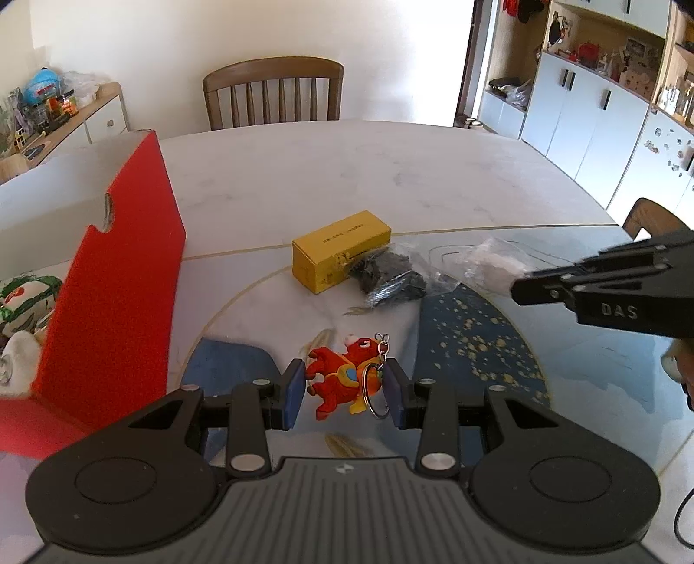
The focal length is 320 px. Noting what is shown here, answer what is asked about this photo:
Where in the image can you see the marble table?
(347,172)

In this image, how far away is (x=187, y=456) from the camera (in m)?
0.058

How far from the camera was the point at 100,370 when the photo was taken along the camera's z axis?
10.7cm

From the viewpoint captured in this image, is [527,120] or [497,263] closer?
[497,263]

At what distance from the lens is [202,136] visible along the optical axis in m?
0.438

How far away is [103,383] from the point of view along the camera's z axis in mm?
107

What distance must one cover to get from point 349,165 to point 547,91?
2.405 meters

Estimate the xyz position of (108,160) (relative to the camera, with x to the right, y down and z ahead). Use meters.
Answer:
(-0.191, -0.104, 0.197)

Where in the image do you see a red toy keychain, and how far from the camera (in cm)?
(343, 375), 14.7 cm

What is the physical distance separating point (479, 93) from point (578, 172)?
1.322 m

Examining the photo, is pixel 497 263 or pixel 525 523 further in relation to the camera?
pixel 497 263

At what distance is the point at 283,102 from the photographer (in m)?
0.974

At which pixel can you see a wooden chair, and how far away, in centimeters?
(273,68), 85.7 centimeters

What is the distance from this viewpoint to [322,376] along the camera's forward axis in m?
0.156

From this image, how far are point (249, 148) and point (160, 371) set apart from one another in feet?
1.100

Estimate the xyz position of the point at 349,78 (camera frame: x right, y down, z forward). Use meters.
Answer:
(0.023, -0.767, 1.014)

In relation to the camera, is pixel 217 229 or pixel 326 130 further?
pixel 326 130

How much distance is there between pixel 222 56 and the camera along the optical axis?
83.3 cm

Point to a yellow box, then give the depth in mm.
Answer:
(341, 250), 225 mm

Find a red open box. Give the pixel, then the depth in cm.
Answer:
[116, 294], 13.5 cm

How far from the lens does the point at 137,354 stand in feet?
0.485

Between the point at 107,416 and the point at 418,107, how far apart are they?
54.21 inches
